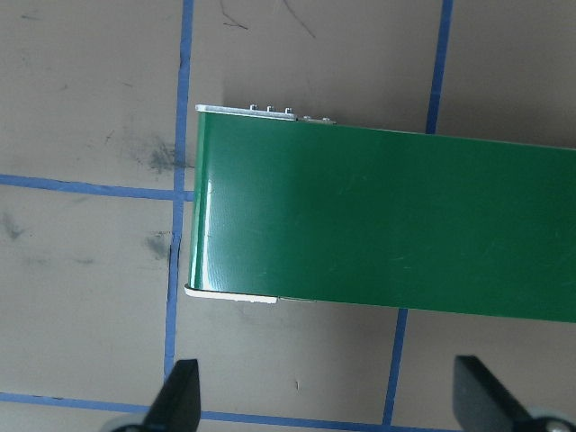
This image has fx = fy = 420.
Input: Need the camera-distance difference: the spot at (x=516, y=322) minus the spot at (x=254, y=183).
Output: 3.7 inches
Input: The spot at (x=198, y=109) nearer to the lens than the spot at (x=136, y=224)? Answer yes or no.
Output: yes
Input: Estimate depth: the spot at (x=65, y=275).
Output: 16.9 inches
Input: Would the spot at (x=129, y=210) be more than 9.2 inches from the camera in this shot? Answer yes or no.
Output: yes
Input: Say whether the spot at (x=410, y=103) is located less than 22 inches from the camera that shot this. Answer yes or no.
Output: yes
